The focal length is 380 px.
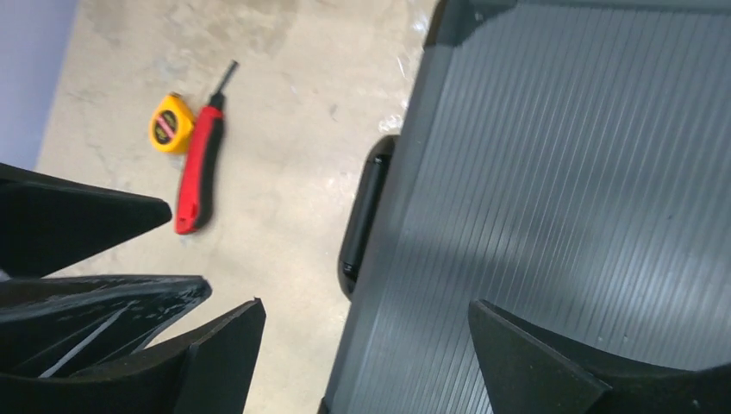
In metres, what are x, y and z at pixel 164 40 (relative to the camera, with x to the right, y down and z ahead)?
(-0.260, -0.214, 0.462)

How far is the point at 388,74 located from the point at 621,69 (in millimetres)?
198

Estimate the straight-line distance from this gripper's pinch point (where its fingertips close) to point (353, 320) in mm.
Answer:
94

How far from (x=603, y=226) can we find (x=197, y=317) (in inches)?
16.03

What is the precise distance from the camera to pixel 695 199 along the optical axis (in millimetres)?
168

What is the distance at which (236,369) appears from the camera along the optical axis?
4.40 inches

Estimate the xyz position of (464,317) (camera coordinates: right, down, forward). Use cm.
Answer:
(5.1, 5.8, 20.6)

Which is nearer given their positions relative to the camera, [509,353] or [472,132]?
[509,353]

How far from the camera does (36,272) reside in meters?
0.184

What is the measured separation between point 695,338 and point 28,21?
0.787 meters

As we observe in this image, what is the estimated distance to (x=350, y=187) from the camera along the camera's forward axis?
1.145ft

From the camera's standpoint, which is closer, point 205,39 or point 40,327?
point 40,327

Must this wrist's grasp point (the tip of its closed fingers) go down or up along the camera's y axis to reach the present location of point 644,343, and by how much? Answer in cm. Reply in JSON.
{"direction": "down", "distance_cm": 2.6}

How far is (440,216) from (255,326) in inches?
4.78

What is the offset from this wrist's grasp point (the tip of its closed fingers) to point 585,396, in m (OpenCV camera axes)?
(0.042, -0.002, -0.078)

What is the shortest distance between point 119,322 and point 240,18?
1.219 feet

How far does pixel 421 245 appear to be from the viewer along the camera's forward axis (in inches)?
8.55

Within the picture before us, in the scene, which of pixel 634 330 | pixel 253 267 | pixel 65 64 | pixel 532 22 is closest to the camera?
pixel 634 330

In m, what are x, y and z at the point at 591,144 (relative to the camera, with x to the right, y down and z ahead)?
(0.110, -0.034, 0.185)

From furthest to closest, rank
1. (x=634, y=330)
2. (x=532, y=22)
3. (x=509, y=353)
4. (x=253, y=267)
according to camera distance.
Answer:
1. (x=253, y=267)
2. (x=532, y=22)
3. (x=634, y=330)
4. (x=509, y=353)

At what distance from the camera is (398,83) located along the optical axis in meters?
0.334

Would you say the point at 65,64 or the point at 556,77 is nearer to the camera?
the point at 556,77

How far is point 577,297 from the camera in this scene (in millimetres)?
185

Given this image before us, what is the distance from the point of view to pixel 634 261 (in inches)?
6.93

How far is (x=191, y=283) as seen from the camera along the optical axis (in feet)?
0.548

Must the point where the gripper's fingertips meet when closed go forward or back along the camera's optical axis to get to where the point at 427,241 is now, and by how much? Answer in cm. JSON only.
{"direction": "forward", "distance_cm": 7.0}

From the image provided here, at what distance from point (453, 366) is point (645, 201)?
12.7 cm
